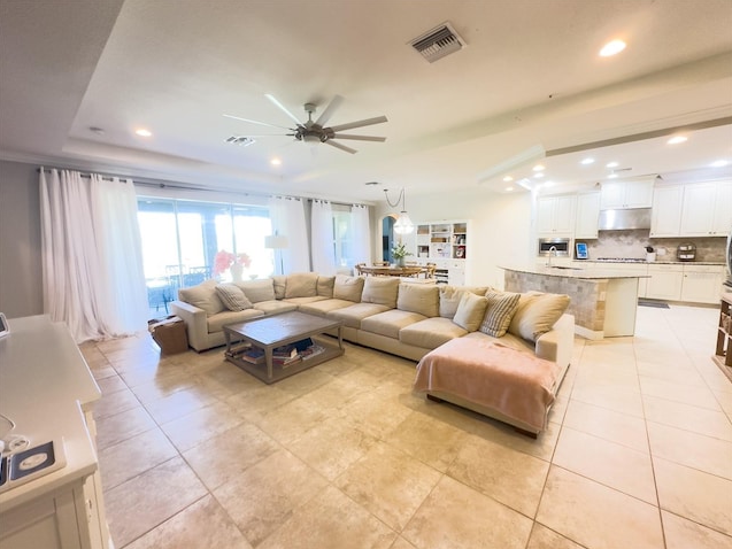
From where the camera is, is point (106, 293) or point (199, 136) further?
point (106, 293)

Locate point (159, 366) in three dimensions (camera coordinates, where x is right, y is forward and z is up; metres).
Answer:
(-2.33, 3.32, -1.04)

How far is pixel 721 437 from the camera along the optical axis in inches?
79.2

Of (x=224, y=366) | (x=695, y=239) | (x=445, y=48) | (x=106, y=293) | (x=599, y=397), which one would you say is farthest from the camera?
(x=695, y=239)

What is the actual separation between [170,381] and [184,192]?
3.63 meters

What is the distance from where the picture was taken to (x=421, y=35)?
6.21 ft

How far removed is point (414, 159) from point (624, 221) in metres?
5.06

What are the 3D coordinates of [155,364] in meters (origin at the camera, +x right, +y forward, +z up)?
(-2.42, 3.38, -1.03)

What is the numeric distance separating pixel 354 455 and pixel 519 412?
115 centimetres

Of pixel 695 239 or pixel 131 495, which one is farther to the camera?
pixel 695 239

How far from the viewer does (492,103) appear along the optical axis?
283cm

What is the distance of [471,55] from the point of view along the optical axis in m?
2.10

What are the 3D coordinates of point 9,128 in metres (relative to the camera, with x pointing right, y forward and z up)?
(-3.38, 2.79, 1.39)

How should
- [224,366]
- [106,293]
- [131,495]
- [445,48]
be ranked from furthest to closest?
1. [106,293]
2. [224,366]
3. [445,48]
4. [131,495]

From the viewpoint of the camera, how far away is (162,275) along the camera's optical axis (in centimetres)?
520

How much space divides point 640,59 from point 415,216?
6.10 m

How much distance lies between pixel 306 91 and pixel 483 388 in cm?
280

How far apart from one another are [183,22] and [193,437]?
2701 millimetres

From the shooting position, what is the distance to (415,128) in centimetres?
342

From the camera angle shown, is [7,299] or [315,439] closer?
[315,439]

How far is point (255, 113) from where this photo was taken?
2922 millimetres

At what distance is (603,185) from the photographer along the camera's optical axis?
6.12 meters

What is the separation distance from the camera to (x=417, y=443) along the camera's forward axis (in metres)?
2.02
